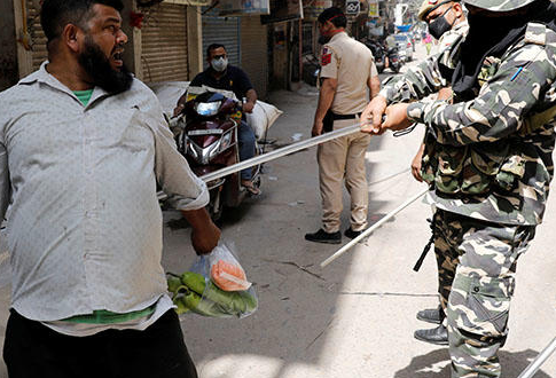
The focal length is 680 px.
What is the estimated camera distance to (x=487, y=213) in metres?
2.83

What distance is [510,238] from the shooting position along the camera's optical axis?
9.27 ft

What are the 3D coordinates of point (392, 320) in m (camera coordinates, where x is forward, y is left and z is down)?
(4.47, -0.75, 0.86)

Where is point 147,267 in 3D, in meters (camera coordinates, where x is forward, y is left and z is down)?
(2.14, 0.41, 0.25)

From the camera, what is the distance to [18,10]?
6.91m

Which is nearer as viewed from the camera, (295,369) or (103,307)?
(103,307)

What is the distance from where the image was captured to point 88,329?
2.08 m

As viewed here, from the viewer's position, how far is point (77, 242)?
79.1 inches

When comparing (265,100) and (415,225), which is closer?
(415,225)

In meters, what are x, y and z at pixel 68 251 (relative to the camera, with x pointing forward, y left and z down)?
(2.01, 0.62, 0.19)

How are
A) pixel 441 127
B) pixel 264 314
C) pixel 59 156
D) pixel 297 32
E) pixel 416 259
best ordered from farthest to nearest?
pixel 297 32 > pixel 416 259 > pixel 264 314 > pixel 441 127 > pixel 59 156

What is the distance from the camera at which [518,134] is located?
9.13ft

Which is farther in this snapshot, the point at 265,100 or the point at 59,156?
the point at 265,100

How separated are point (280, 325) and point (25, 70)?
4288 mm

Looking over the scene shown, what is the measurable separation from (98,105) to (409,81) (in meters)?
1.70

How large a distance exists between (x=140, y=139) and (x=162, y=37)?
930 cm

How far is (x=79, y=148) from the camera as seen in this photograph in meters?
2.02

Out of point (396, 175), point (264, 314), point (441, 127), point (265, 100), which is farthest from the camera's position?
point (265, 100)

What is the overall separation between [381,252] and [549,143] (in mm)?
3107

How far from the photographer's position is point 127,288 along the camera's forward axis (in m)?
2.07

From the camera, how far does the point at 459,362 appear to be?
2.84 meters

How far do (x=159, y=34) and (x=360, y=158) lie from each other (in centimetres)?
594

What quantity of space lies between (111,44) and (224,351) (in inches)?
93.6
